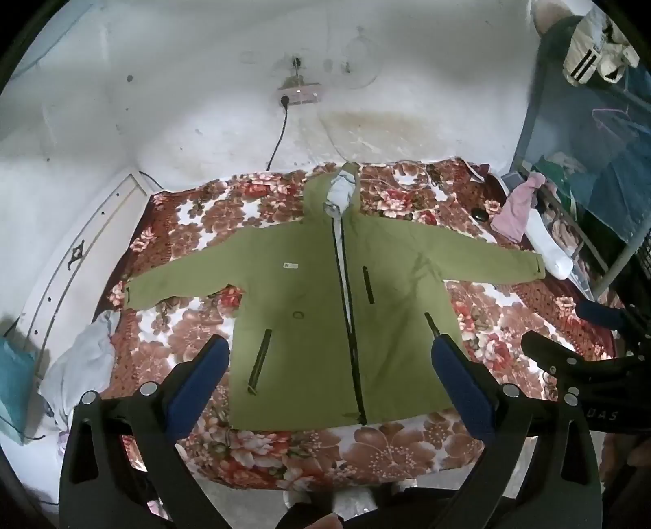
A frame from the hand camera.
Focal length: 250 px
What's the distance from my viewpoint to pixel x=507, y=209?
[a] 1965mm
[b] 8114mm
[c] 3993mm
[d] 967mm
[d]
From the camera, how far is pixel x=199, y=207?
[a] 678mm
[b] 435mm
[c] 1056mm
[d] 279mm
[c]
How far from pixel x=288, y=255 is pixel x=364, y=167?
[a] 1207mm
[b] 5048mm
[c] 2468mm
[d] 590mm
[d]
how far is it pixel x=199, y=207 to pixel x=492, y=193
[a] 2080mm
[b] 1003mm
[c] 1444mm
[c]
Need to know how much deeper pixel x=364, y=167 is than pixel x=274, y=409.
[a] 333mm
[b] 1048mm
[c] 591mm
[c]
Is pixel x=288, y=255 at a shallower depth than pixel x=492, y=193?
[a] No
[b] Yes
[b]
